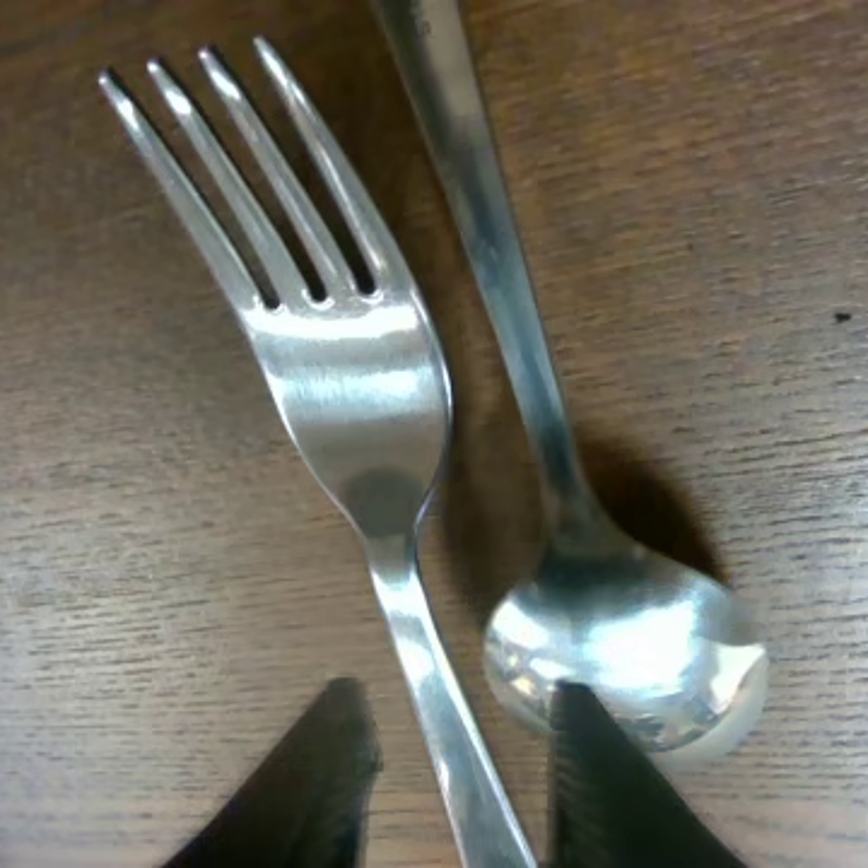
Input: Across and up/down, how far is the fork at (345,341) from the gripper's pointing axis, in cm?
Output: left: 1.4, up: 3.9
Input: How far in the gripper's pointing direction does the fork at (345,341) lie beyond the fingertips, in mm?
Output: 26
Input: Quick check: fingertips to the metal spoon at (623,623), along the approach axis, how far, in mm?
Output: 21
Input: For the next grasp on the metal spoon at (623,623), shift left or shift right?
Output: right
